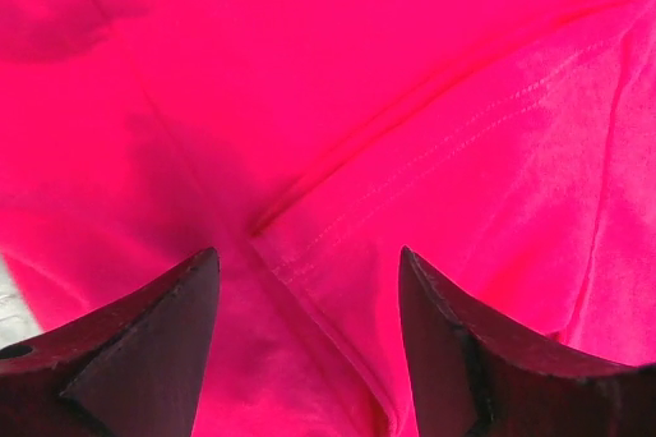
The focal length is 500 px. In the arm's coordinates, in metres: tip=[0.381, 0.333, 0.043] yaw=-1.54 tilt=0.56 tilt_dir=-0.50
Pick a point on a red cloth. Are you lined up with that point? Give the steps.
Red cloth: pixel (469, 79)
Spot straight below the gripper: (292, 237)
Offset right in the image ≈ 0.062 m
Offset up in the image ≈ 0.048 m
Image right, in the arm's axes = (cos(yaw), sin(yaw)) = (cos(-1.54), sin(-1.54)) = (0.031, -1.000)
Image up, in the arm's axes = (-sin(yaw), cos(yaw)) = (1.000, 0.031)
Move = offset right × image right + offset up × image up = 0.062 × (0.031, -1.000) + 0.048 × (1.000, 0.031) = (0.050, -0.061) m
Target = tip + move = (0.381, 0.333) + (0.050, -0.061) = (0.431, 0.272) m
Distance to move = √(0.050² + (-0.061)²) = 0.079 m
Lined up (within 0.02 m)? 0.079 ≥ 0.02, so no
